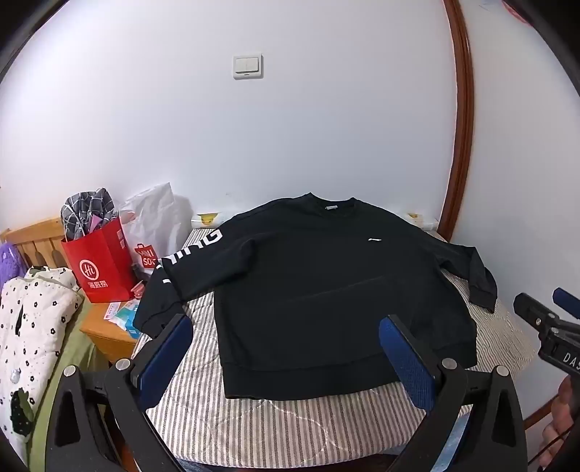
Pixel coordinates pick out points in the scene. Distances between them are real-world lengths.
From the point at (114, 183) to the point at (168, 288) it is 569 mm.
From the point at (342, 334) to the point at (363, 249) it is 282 mm.
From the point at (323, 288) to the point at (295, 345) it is 142 mm.
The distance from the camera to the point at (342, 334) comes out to 330 mm.
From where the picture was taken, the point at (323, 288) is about 429 mm away.
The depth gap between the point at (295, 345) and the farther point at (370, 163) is 333 mm.
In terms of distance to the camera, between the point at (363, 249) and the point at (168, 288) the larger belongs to the point at (363, 249).
